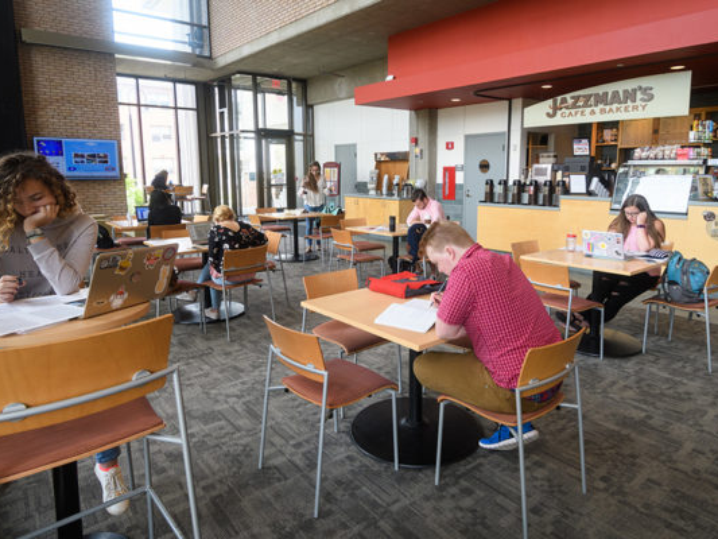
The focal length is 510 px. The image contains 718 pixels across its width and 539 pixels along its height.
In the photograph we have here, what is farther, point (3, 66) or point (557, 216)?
point (3, 66)

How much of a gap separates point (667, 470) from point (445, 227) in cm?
174

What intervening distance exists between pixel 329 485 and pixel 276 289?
436 cm

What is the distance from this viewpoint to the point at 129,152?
14.1 meters

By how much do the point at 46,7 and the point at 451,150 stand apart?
8.33 meters

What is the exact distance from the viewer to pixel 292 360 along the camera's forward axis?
235cm

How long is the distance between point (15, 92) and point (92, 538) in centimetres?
1018

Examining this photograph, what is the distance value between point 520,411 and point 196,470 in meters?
1.69

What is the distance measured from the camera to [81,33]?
417 inches

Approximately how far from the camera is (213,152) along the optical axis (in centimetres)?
1527

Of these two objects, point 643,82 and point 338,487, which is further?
point 643,82

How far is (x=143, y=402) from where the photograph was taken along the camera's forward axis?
2.05m

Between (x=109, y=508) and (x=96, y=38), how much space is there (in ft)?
36.0

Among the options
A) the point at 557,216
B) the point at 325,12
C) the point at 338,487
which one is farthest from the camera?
the point at 325,12

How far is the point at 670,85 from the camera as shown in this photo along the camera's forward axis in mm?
6194

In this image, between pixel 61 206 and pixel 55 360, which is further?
pixel 61 206

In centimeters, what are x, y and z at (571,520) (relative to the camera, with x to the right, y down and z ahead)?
(95, 111, 222)

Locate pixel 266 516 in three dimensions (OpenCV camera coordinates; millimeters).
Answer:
(-416, 1114, 2333)

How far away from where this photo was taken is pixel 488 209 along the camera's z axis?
853 cm

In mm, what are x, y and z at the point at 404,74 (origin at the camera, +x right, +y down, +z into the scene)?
(907, -3814, 9996)

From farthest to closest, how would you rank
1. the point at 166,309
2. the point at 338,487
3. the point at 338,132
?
the point at 338,132 > the point at 166,309 > the point at 338,487

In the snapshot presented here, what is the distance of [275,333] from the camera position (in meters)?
2.35

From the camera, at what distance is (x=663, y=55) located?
5.74 m
